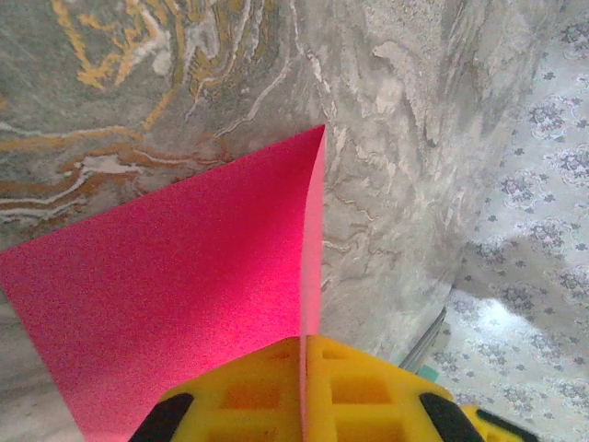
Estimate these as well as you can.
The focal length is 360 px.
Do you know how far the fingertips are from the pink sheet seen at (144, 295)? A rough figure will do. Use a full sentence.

The gap from the gripper tips to the pink sheet seen at (144, 295) is around 4 centimeters.

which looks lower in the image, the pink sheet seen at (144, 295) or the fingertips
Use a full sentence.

The fingertips are lower in the image.

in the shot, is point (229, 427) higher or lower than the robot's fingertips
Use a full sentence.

In the shot, point (229, 427) appears lower than the robot's fingertips.

